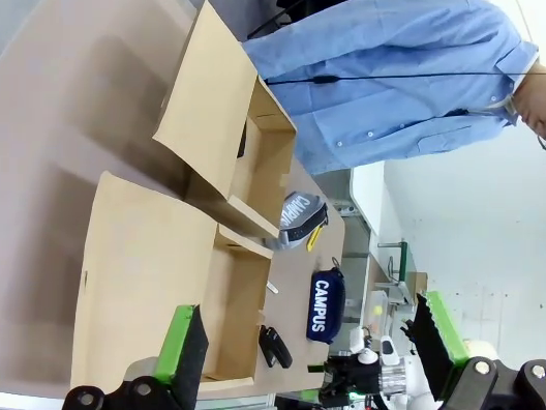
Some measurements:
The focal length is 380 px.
Okay, the point at (91, 334) versus the point at (329, 311): which one's closer to the camera?
Answer: the point at (91, 334)
How much distance separates the camera from the point at (545, 32)?
Answer: roughly 75.5in
depth from camera for the point at (495, 97)
Answer: roughly 28.7in
distance camera the point at (270, 63)
Answer: roughly 30.8in
